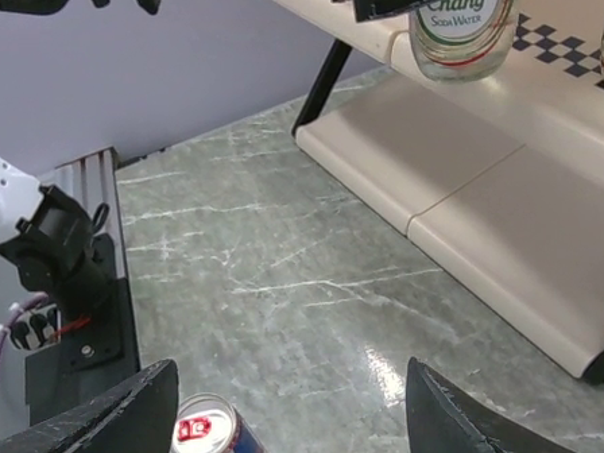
Pick the item nearer the photo's right edge: the top tier located at column 548, row 97 or the slim can located at column 215, row 445?

The top tier

If the image is covered over from the top downward, is the slim can located at column 215, row 445 hidden before the bottle located at column 461, row 34?

No

Rotating the picture 90 degrees counterclockwise, which would sit farther left, the top tier located at column 548, row 97 or the slim can located at column 215, row 445?

The top tier

If this photo were rotated a quarter turn anticlockwise, which part would the top tier located at column 548, row 97 end up in, bottom or top?

Top

Starting your eye at the slim can located at column 215, row 445 in the image and moving it to the bottle located at column 461, row 34, does your gaze move left or right?

Right

